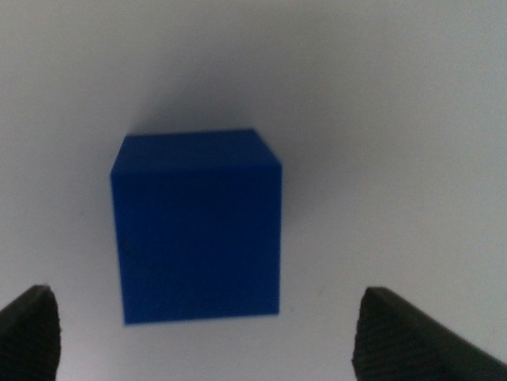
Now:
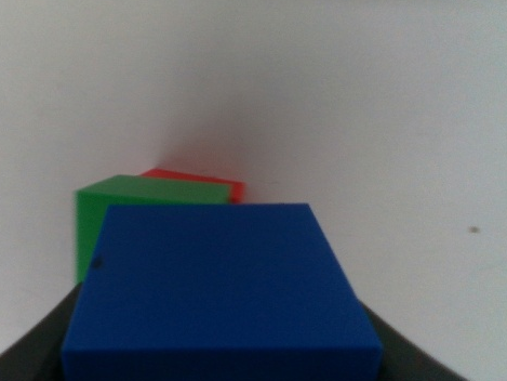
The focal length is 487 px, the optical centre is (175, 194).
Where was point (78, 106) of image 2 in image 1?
out of view
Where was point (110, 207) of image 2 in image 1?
moved
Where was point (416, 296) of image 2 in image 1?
out of view
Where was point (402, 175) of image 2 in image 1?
out of view
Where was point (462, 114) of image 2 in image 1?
out of view
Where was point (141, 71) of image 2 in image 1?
out of view
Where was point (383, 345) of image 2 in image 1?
on the gripper
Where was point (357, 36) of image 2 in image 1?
out of view
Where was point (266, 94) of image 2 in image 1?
out of view
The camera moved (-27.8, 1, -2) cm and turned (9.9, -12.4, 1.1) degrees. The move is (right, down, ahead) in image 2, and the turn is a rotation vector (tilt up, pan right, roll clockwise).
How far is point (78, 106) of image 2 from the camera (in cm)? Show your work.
In image 1: out of view, so can't triangulate
Estimated depth: about 26.3 cm
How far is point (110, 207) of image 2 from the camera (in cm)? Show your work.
In image 1: it moved, so can't triangulate
Estimated depth: about 12.9 cm
